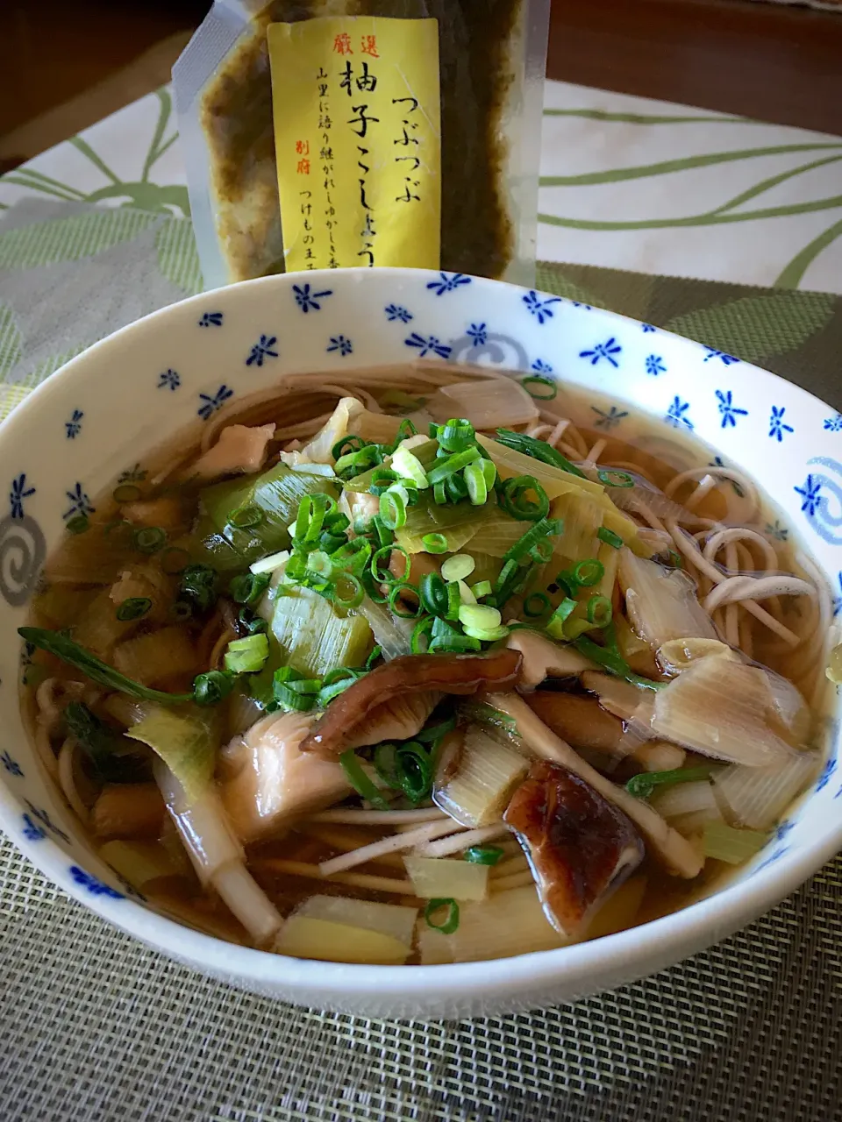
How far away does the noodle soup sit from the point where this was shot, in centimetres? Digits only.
25.4
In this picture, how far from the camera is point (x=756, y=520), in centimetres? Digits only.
31.6
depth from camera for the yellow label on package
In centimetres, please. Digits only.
34.0
